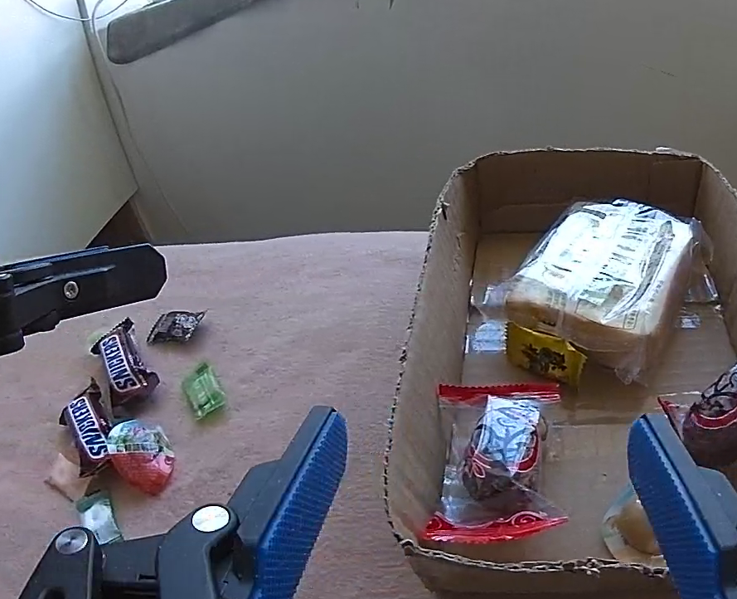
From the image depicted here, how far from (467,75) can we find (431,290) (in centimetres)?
50.7

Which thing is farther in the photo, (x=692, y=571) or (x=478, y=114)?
(x=478, y=114)

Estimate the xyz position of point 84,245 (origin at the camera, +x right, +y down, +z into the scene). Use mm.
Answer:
(-504, -88, 796)

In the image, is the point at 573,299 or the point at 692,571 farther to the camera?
the point at 573,299

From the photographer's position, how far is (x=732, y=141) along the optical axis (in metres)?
0.596

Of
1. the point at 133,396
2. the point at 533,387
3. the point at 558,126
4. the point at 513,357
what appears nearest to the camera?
the point at 533,387

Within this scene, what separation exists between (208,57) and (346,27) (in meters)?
0.228

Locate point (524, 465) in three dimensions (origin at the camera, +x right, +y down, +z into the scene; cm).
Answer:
(5.7, 6.4, 18.2)

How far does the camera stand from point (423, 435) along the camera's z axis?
0.203m

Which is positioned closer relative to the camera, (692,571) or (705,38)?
(692,571)

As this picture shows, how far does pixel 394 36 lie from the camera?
627mm

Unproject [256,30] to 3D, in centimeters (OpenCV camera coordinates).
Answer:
(-18.0, -38.1, 65.9)

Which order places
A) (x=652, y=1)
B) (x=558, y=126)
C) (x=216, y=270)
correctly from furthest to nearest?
(x=558, y=126) > (x=652, y=1) > (x=216, y=270)

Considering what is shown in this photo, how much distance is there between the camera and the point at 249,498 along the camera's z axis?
0.087 metres

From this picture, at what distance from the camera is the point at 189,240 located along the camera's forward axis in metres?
0.947

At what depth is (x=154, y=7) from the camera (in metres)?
0.665

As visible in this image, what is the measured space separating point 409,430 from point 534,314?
96 mm

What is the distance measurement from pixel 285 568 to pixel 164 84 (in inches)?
33.05

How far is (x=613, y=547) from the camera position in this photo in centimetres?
17.1

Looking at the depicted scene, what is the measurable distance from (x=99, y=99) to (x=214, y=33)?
10.97 inches

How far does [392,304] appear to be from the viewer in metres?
0.324

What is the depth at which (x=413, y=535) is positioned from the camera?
0.164 meters
